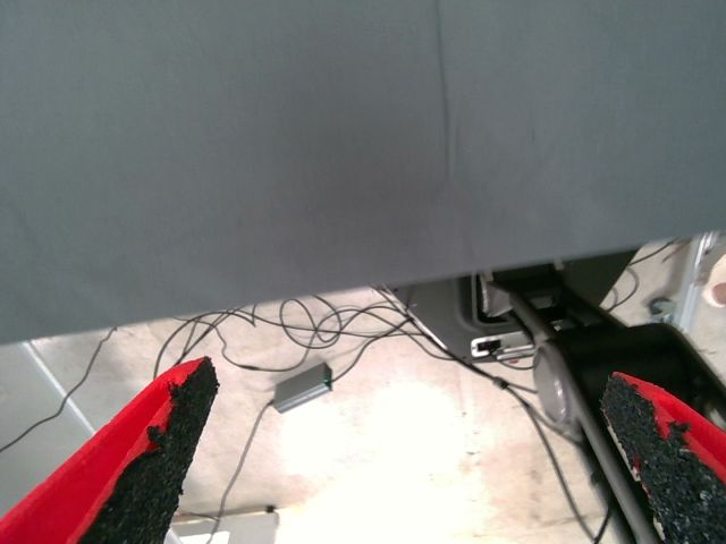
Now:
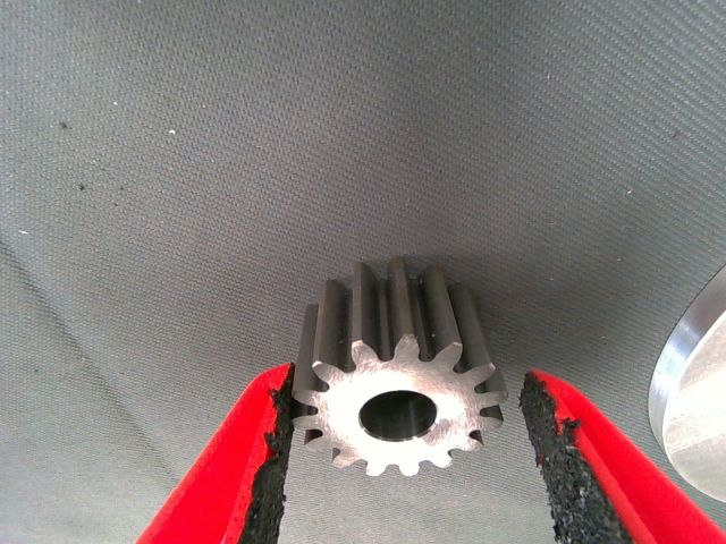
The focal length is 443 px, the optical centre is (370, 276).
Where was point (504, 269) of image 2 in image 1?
out of view
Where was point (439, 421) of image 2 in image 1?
out of view
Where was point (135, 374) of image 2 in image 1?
out of view
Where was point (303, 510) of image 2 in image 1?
out of view
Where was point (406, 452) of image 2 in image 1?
out of view
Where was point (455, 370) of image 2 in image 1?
out of view
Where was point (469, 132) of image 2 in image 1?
out of view
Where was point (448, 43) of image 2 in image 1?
out of view
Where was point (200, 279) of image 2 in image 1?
out of view
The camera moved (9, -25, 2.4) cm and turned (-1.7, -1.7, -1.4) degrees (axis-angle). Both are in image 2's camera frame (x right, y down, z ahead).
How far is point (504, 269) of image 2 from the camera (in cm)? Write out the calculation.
Match in image 1: out of view, so can't triangulate
Depth ≈ 9.5 cm
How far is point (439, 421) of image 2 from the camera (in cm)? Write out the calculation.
Match in image 1: out of view, so can't triangulate
Depth ≈ 8.5 cm
